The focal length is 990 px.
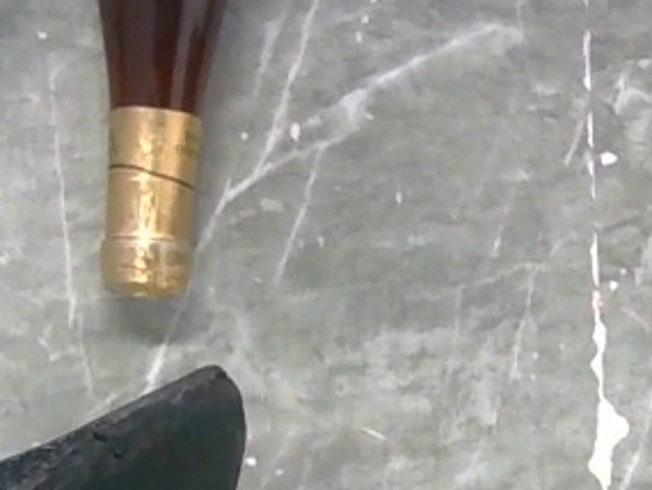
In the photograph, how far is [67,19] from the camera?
0.40 metres

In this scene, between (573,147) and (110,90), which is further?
(573,147)

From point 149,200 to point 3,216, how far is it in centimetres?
5.9

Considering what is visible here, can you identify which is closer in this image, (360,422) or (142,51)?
(142,51)

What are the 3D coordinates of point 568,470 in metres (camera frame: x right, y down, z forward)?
(0.102, 0.096, 0.407)

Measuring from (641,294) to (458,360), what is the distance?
96 mm

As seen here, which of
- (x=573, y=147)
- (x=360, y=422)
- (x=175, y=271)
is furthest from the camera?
(x=573, y=147)

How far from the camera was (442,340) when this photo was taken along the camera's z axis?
40.8 cm

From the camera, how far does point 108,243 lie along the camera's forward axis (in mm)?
355

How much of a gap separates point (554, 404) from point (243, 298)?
13.6 cm

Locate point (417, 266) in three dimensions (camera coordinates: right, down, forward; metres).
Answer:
(0.039, 0.009, 0.412)

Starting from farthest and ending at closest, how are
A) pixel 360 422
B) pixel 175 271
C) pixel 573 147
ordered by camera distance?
pixel 573 147 > pixel 360 422 > pixel 175 271

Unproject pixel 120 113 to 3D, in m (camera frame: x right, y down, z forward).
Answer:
(-0.066, -0.044, 0.359)

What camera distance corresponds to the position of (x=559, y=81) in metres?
0.45

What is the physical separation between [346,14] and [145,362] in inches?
6.51

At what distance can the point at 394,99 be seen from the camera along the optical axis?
1.401ft

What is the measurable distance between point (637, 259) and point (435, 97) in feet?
0.39

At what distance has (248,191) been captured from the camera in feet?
1.32

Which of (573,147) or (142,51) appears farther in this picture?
(573,147)

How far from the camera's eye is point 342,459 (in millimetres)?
388

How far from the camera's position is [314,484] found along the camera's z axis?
0.38 metres

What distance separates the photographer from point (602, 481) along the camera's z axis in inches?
16.15

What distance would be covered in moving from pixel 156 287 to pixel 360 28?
0.15 meters
